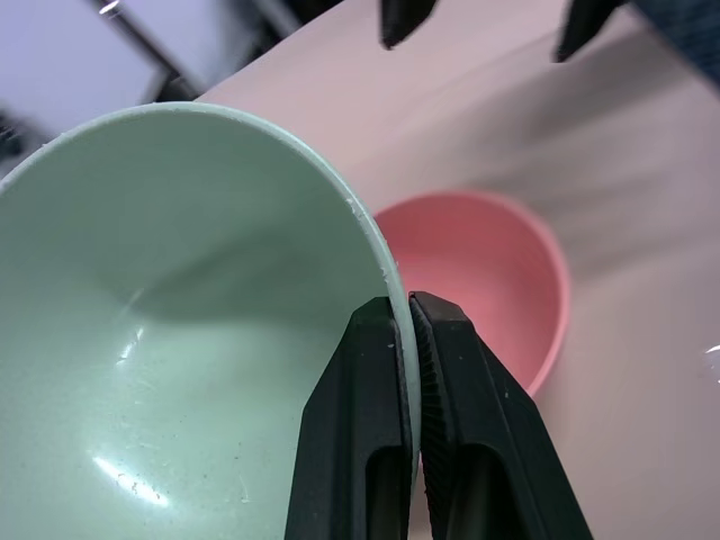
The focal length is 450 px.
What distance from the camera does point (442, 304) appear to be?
0.082 metres

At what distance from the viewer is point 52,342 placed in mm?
135

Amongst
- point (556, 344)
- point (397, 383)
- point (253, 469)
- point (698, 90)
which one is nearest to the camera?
point (397, 383)

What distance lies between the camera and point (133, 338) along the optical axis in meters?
0.143

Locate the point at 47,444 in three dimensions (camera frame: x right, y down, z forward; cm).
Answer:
(-9.3, 5.1, 13.0)

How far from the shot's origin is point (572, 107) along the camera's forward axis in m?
0.300

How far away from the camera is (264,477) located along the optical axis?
0.393 ft

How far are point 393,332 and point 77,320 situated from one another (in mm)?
114

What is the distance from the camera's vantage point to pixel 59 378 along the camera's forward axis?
0.135 meters

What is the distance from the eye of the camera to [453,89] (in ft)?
1.249

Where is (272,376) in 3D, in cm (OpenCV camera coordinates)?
(-2.5, 2.9, 12.5)

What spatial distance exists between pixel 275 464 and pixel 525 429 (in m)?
0.080

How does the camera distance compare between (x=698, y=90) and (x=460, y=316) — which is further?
(x=698, y=90)

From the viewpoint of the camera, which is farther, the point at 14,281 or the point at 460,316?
the point at 14,281

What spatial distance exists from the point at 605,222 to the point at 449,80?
0.213 meters

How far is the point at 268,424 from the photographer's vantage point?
12.3 cm

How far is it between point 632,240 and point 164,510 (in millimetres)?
240

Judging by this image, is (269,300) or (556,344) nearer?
(269,300)

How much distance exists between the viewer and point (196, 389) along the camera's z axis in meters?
0.134

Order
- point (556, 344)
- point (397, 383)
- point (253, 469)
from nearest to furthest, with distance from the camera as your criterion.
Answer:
1. point (397, 383)
2. point (253, 469)
3. point (556, 344)

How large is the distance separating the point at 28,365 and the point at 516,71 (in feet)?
1.199

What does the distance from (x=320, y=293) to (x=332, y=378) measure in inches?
1.99

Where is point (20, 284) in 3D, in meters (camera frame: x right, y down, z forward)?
(-0.098, 0.003, 0.126)
